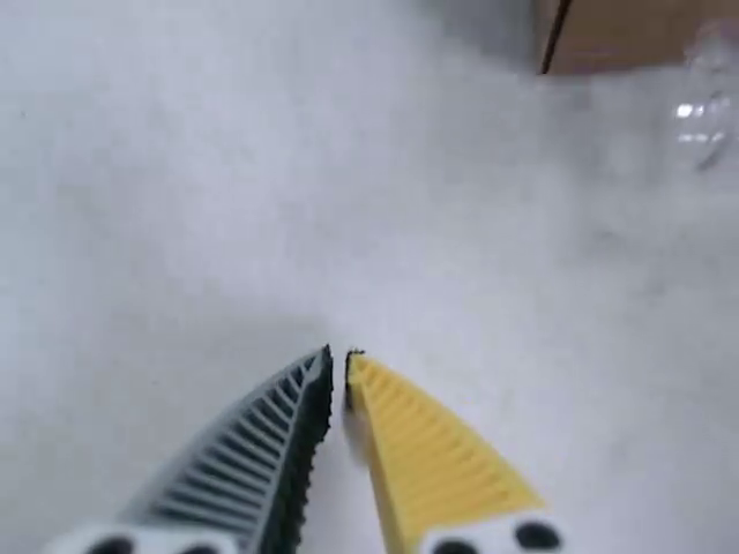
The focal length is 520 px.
Input: Estimate depth: the surface at column 721, row 533.
(A) 116.8 cm
(B) 27.1 cm
(C) 13.1 cm
(D) 56.3 cm
Output: C
Input: What margin of depth does the surface at column 110, row 469 have over the surface at column 158, row 493?
(A) 11.2 cm
(B) 4.4 cm
(C) 7.0 cm
Output: C
Input: Is distance camera to the surface at column 146, row 65 smaller than 11 cm?
(A) No
(B) Yes
Output: A
Input: Depth reading at the surface at column 218, row 495?
(A) 8.4 cm
(B) 53.8 cm
(C) 15.6 cm
(D) 28.9 cm
Output: A
Input: Give me the range from the camera to the surface at column 79, row 443.
(A) 29.5 cm
(B) 55.5 cm
(C) 15.7 cm
Output: C
Input: How much distance separates the camera from the surface at column 95, row 302?
(A) 28.1 cm
(B) 16.5 cm
Output: B
